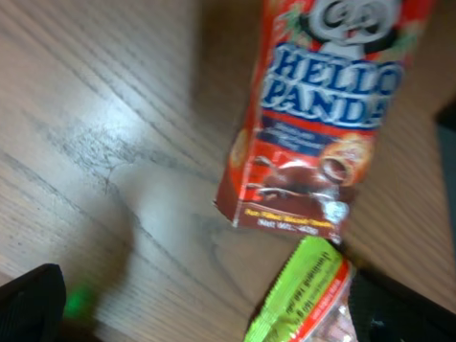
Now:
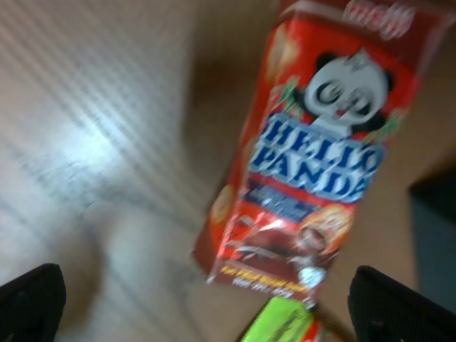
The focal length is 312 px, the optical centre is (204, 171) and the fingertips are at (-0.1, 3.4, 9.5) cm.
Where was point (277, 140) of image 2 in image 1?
[288, 72]
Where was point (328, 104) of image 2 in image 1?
[335, 26]
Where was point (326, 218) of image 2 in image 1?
[345, 148]
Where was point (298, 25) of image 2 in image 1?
out of view
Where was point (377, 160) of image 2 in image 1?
[396, 82]
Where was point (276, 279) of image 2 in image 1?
[300, 217]
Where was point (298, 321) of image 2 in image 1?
[328, 262]
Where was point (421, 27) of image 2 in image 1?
out of view
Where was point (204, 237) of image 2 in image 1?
[225, 184]
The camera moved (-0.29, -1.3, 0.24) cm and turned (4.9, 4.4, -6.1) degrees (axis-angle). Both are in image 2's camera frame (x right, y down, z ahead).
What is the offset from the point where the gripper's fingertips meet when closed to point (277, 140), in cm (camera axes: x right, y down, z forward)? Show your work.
Same point in image 1: (288, 72)
Lens distortion: small
With the camera's turn undone = (288, 72) rotated by (-4.9, -4.4, 6.1) degrees = (269, 110)
Parallax in y = 110 - 140 = -30 px
Pixels from centre = 110 - 171 = -61 px
Depth = (focal length * move down - pixels from centre * move ahead) / parallax = (312 * (-1.3) - (-61) * 0.24) / (-30) = (-405.6 - (-14.64)) / (-30) = -390.96 / (-30) = 13.0 cm
Right of the camera = (x - centre x) * depth / focal length = (277 - 204) * 13.0 / 312 = 3.0 cm
Down from the camera = (y - centre y) * depth / focal length = (140 - 171) * 13.0 / 312 = -1.3 cm
From the fingertips = (right, down, depth) - fingertips = (3.0, -1.3, 13.0) - (-0.1, 3.4, 9.5) = (3.1, -4.7, 3.5) cm
Would the fingertips close on that exact spot? no
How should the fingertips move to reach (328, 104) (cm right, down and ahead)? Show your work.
Same point in image 1: (335, 26)
Lens distortion: small
With the camera's turn undone = (335, 26) rotated by (-4.9, -4.4, 6.1) degrees = (316, 73)
Parallax in y = 73 - 104 = -31 px
Pixels from centre = 73 - 171 = -98 px
Depth = (focal length * move down - pixels from centre * move ahead) / parallax = (312 * (-1.3) - (-98) * 0.24) / (-31) = (-405.6 - (-23.52)) / (-31) = -382.08 / (-31) = 12.3 cm
Right of the camera = (x - centre x) * depth / focal length = (328 - 204) * 12.3 / 312 = 4.9 cm
Down from the camera = (y - centre y) * depth / focal length = (104 - 171) * 12.3 / 312 = -2.6 cm
From the fingertips = (right, down, depth) - fingertips = (4.9, -2.6, 12.3) - (-0.1, 3.4, 9.5) = (5.0, -6.0, 2.8) cm
Would the fingertips close on that exact spot? no
